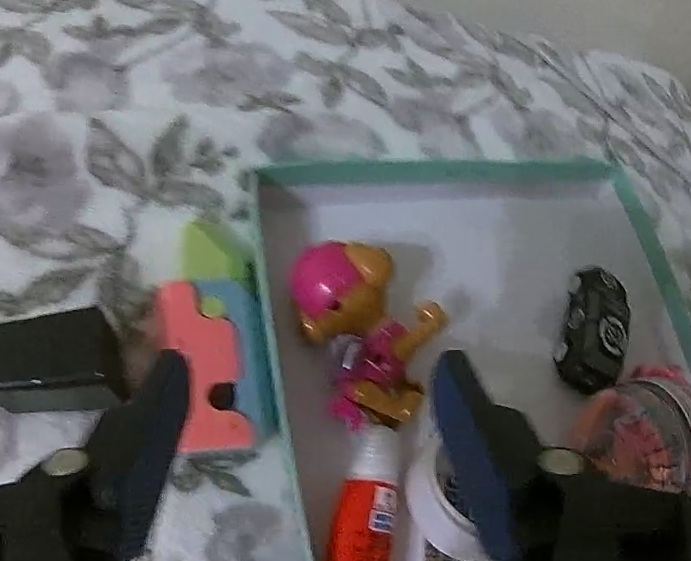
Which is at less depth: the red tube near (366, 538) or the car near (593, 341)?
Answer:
The red tube
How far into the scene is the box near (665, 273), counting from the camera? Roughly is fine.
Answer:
Approximately 27 cm
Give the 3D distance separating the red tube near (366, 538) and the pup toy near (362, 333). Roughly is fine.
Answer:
Approximately 8 cm
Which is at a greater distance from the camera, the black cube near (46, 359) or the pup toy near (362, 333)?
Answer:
The pup toy
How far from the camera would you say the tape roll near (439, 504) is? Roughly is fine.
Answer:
Approximately 18 cm
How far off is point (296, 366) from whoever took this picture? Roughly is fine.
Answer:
Approximately 22 cm
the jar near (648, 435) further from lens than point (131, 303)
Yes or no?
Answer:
No
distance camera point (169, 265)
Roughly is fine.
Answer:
Approximately 23 cm
